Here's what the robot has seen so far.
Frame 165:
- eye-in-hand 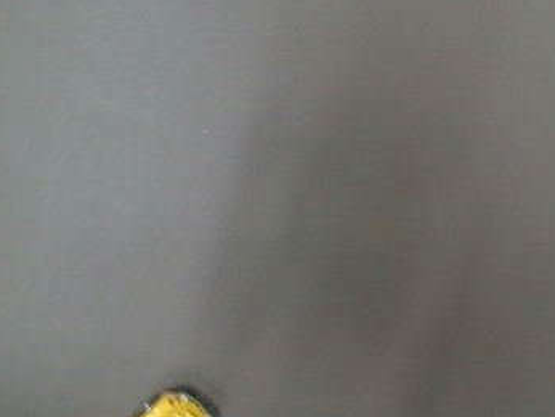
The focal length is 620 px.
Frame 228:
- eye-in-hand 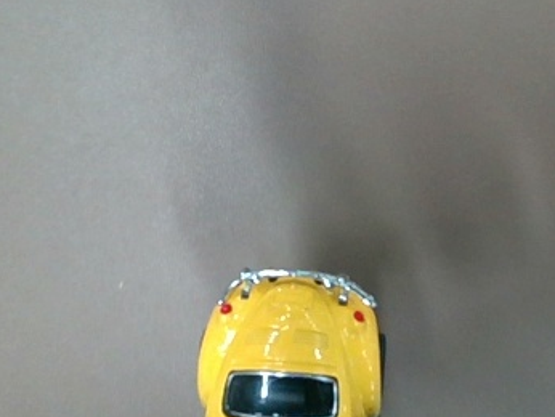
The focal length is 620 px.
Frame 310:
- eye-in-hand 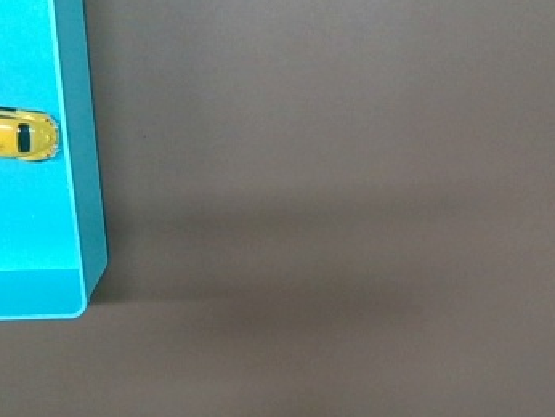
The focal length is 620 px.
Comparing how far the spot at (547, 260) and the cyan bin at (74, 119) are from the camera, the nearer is the cyan bin at (74, 119).
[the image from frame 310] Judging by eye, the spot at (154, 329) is 657 millimeters from the camera.
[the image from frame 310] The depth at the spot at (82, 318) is 655 millimeters.
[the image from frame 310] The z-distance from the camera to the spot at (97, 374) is 671 millimeters.
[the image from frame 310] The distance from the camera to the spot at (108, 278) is 644 millimeters.
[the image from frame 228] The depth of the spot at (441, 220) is 265 millimeters.
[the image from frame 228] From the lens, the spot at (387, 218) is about 266 millimeters away.
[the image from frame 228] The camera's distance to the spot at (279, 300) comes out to 153 millimeters.
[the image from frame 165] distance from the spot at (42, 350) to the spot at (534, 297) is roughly 328 millimeters
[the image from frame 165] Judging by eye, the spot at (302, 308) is 407 millimeters from the camera.
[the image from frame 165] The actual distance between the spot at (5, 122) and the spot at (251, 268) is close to 169 millimeters.
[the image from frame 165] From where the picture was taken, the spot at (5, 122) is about 376 millimeters away.
